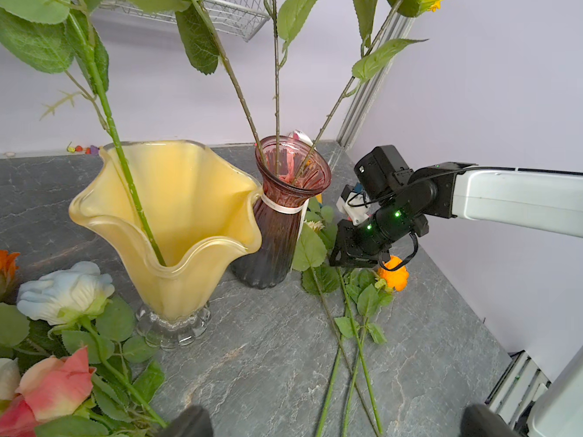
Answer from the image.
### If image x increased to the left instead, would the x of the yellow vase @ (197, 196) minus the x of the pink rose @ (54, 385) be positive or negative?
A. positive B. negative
B.

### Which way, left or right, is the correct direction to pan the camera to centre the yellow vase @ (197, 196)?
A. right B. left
B.

